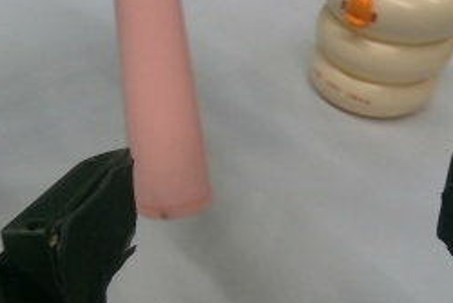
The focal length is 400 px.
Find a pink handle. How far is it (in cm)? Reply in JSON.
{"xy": [173, 185], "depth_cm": 14.5}
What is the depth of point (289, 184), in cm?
25.3
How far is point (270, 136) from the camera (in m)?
0.283
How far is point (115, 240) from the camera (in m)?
0.083
